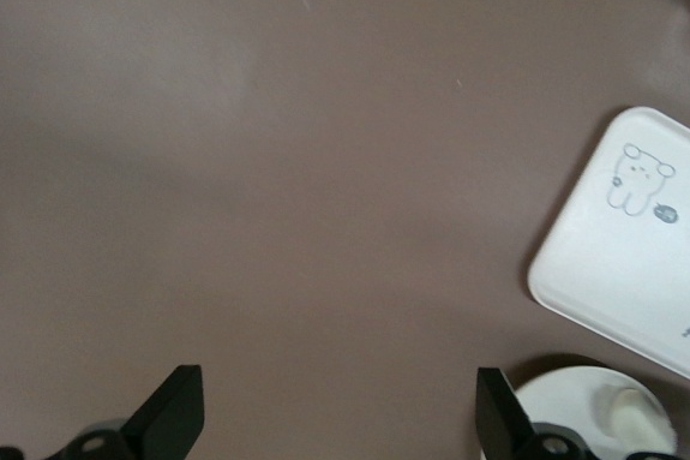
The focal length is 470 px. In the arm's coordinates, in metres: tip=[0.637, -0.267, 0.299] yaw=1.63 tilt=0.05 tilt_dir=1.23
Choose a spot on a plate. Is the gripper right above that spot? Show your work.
Plate: at (653, 268)
Going straight down, the gripper lands at: (345, 249)
Offset right in the image ≈ 0.316 m
Offset up in the image ≈ -0.028 m
Image right, in the arm's axes = (cos(yaw), sin(yaw)) = (cos(1.63), sin(1.63)) = (-0.059, 0.998)
Image up, in the arm's axes = (-sin(yaw), cos(yaw)) = (-0.998, -0.059)
Move = offset right × image right + offset up × image up = 0.316 × (-0.059, 0.998) + (-0.028) × (-0.998, -0.059) = (0.009, 0.317) m
Target = tip + move = (0.637, -0.267) + (0.009, 0.317) = (0.646, 0.050) m
Distance to move = √(0.009² + 0.317²) = 0.317 m
Lined up (within 0.02 m)? 0.317 ≥ 0.02, so no
